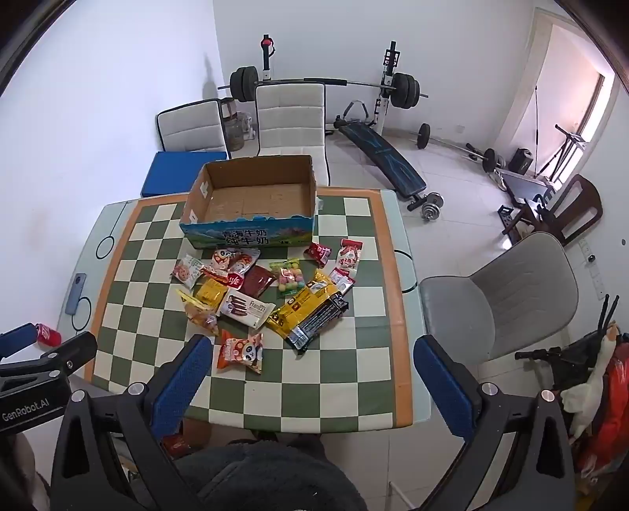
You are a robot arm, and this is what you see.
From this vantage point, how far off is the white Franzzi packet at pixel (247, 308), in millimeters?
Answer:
~488mm.
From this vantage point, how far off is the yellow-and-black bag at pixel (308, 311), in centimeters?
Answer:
~47.6cm.
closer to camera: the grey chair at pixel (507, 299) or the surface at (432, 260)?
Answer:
The grey chair at pixel (507, 299).
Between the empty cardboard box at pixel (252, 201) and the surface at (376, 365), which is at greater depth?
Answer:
The empty cardboard box at pixel (252, 201).
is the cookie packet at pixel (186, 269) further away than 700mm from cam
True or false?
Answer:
False.
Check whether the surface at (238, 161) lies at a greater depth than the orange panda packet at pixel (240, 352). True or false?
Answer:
True.
